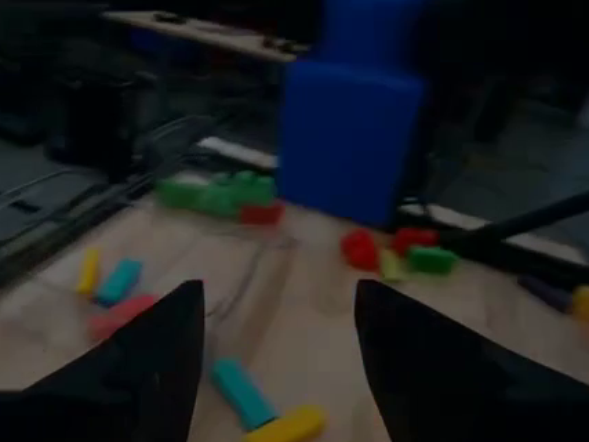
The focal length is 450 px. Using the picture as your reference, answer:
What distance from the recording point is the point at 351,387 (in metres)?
0.452

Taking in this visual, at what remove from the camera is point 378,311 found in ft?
0.309

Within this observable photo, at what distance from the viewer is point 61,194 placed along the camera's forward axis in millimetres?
2150

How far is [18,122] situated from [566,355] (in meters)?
2.898

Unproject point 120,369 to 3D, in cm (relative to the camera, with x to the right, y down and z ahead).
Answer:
(-2.5, 2.1, 6.1)

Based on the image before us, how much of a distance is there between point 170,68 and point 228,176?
3.339 metres

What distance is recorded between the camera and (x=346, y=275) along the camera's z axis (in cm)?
62.7

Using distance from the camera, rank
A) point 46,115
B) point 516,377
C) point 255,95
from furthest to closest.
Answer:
point 255,95 > point 46,115 > point 516,377

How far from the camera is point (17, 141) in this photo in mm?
2548

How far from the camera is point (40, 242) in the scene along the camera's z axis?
0.498m

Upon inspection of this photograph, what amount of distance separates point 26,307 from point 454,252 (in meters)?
0.625

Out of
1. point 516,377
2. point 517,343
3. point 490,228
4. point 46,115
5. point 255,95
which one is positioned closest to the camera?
point 516,377

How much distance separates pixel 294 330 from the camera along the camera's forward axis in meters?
0.505

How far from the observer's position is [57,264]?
49.9 cm

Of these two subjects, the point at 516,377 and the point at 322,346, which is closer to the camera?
the point at 516,377

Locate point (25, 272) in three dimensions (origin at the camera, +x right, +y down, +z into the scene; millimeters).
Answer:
(-303, 58, 471)

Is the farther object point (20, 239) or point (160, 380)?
point (20, 239)

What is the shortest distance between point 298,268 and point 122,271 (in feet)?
0.770

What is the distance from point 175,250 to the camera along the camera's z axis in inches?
22.83

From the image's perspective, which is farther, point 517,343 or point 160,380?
point 517,343

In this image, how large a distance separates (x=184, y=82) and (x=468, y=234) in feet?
11.841

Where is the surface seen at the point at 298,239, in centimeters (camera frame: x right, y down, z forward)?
(0.5, 2.8, 67.9)

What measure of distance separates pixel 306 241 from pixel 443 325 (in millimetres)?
601
